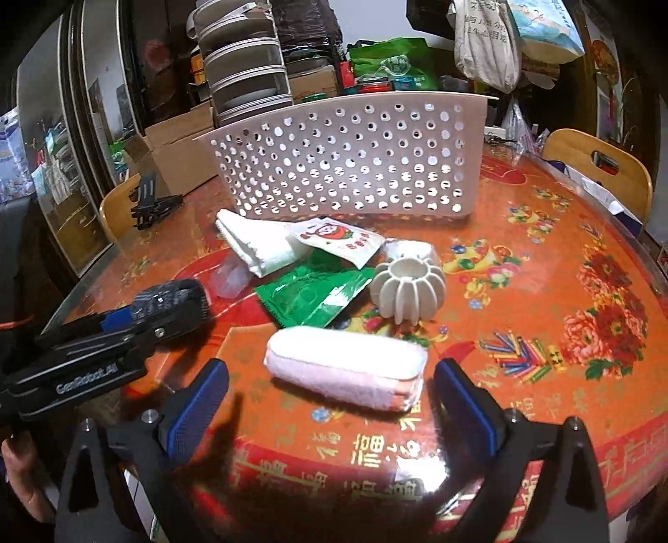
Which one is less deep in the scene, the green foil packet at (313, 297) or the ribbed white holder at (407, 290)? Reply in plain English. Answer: The closer one is the ribbed white holder.
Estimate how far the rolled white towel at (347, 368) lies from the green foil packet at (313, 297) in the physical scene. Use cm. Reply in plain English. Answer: Somewhere around 6 cm.
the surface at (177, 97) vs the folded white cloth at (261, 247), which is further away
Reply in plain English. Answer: The surface at (177, 97) is more distant.
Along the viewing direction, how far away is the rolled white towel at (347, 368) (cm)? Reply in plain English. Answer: Depth: 11 cm.
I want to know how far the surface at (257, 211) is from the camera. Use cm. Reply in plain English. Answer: It's 28 cm away.
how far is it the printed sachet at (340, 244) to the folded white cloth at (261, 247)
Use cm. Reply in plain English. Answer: About 6 cm apart.
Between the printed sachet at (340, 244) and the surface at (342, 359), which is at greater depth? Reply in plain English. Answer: The more distant is the printed sachet at (340, 244).
